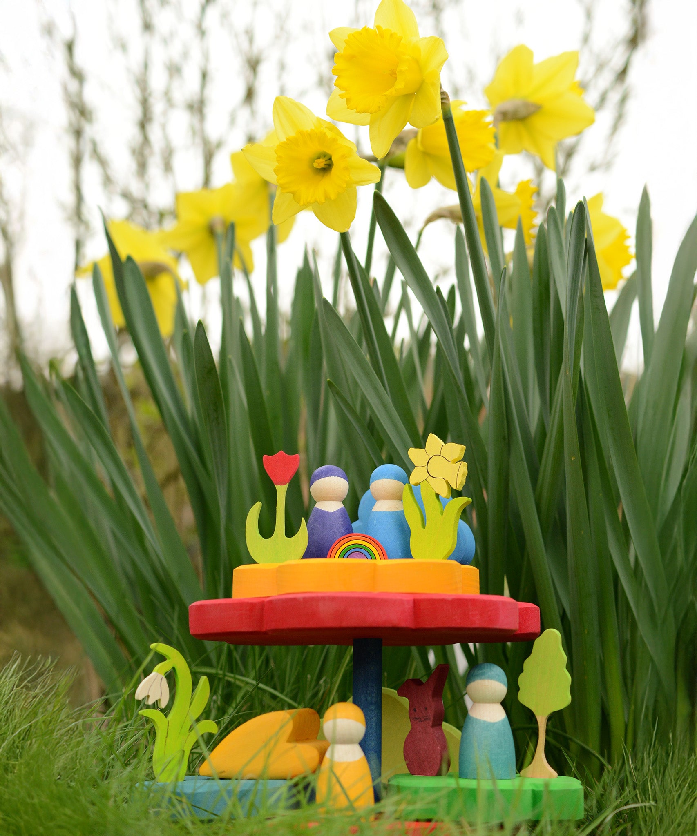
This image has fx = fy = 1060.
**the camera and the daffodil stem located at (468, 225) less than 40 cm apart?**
No.

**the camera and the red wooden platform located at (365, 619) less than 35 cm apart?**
No.

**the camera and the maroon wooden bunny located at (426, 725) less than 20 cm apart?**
No.

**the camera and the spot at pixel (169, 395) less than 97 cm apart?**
Yes.

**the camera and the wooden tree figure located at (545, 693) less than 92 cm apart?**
Yes.

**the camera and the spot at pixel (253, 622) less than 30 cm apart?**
No.

